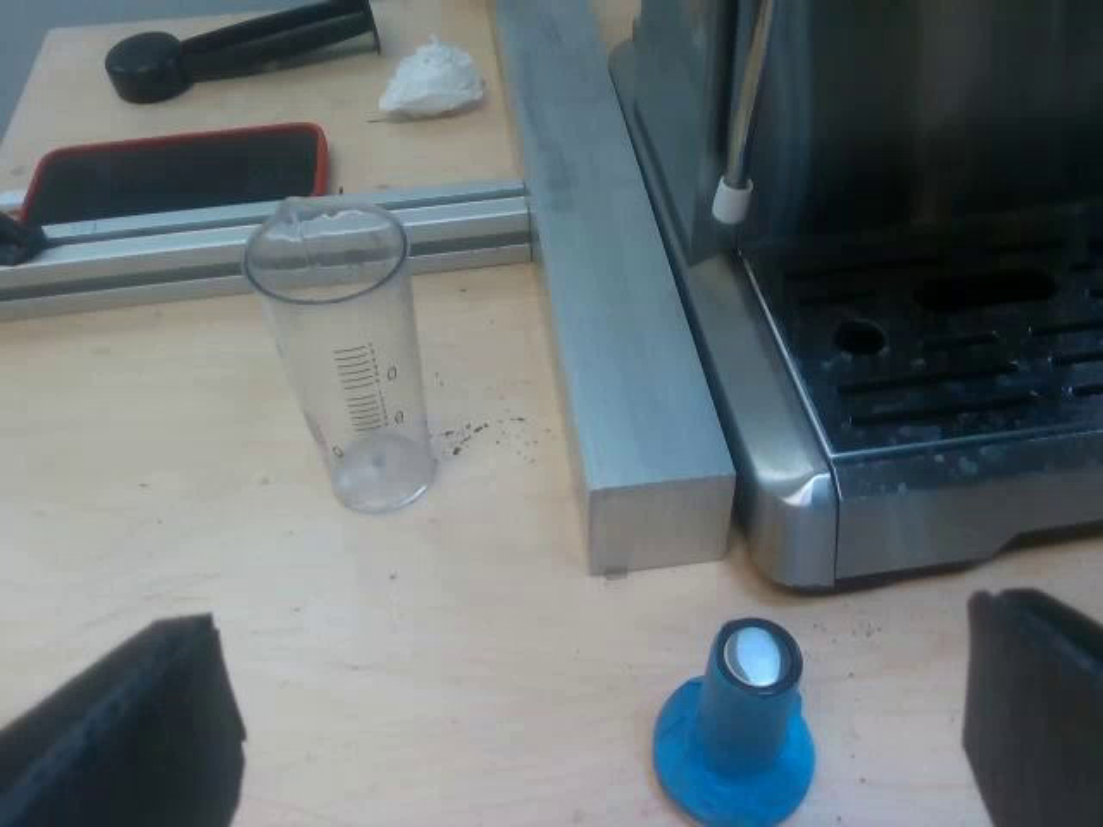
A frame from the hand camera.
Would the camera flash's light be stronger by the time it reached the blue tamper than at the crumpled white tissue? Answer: yes
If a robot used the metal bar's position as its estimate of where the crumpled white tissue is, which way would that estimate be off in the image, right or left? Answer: right
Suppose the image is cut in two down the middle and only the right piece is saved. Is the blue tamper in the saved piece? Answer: yes
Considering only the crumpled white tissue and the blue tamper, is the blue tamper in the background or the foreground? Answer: the foreground
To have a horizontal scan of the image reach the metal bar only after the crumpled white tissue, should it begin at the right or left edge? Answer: left
